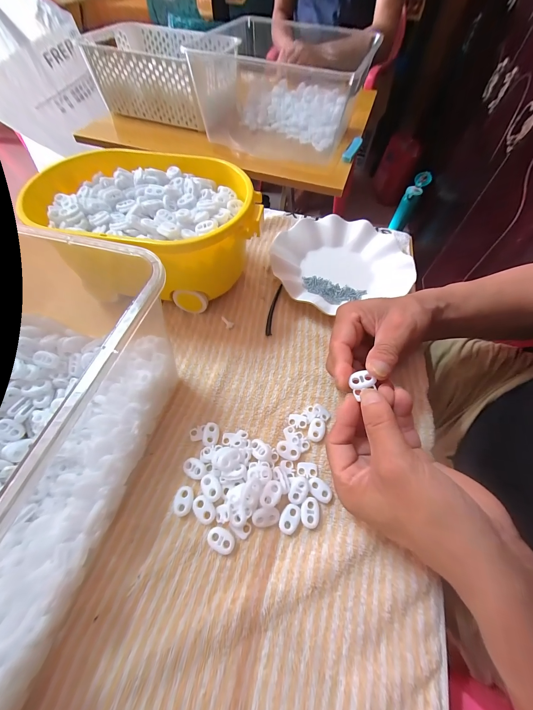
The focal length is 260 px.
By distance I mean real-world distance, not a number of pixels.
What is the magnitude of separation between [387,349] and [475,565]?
0.143 metres

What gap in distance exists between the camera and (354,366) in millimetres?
223

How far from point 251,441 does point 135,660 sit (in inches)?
6.34

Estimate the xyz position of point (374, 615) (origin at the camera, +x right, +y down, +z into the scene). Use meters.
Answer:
(0.079, 0.189, 0.189)

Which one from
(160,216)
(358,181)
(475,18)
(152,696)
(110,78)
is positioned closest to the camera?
(152,696)

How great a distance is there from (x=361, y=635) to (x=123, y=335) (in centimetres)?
25.6

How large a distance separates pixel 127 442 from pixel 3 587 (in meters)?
0.107

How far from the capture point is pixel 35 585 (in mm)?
168

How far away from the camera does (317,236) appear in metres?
0.387

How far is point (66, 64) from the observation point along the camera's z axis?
0.784 meters

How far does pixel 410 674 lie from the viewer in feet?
0.570

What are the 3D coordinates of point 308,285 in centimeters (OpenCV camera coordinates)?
(5.5, -9.2, 34.2)

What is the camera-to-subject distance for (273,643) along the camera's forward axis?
0.590 ft

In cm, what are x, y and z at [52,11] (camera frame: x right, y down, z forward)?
(-62.3, -100.2, 75.7)

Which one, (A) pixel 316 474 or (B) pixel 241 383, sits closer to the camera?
(A) pixel 316 474

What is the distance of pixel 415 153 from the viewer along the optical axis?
1208 mm

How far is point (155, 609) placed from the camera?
19.0 cm

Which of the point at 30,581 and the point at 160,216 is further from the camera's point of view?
the point at 160,216

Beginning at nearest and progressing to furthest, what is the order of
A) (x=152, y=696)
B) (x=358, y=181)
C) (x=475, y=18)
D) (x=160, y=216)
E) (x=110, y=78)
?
(x=152, y=696)
(x=160, y=216)
(x=110, y=78)
(x=475, y=18)
(x=358, y=181)

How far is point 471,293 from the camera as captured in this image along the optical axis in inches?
10.76

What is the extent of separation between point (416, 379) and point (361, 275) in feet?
0.532

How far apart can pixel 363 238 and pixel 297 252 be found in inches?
4.09

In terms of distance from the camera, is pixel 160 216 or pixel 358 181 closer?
pixel 160 216
